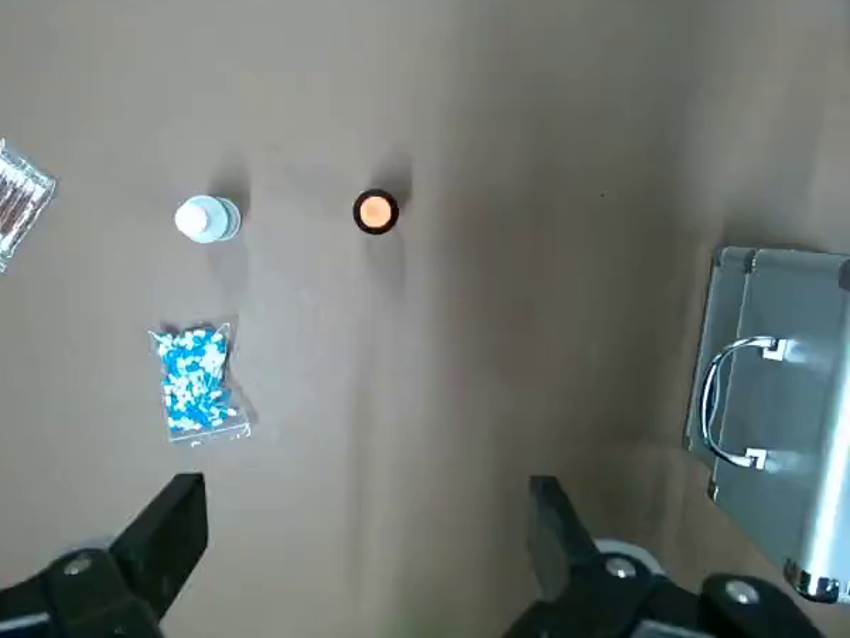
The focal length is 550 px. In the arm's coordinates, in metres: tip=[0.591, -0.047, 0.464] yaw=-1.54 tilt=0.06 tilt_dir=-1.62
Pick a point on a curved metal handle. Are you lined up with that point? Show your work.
Curved metal handle: pixel (754, 460)
Where the gripper would land: (373, 297)
Error right in the picture ≈ 0.319 m
Error up in the picture ≈ -0.120 m
Picture right, in the arm's axes = (cos(yaw), sin(yaw)) = (cos(-1.54), sin(-1.54)) = (0.031, -1.000)
Picture up, in the arm's axes = (-sin(yaw), cos(yaw)) = (1.000, 0.031)
Move = error right * picture right + error up * picture up = 0.319 * (0.031, -1.000) + (-0.120) * (1.000, 0.031) = (-0.110, -0.323) m
Target = tip + move = (0.591, -0.047) + (-0.110, -0.323) = (0.481, -0.370) m
Length of the move = sqrt((-0.110)^2 + (-0.323)^2) = 0.341 m
Lined up (within 0.02 m)? 0.341 >= 0.02, so no
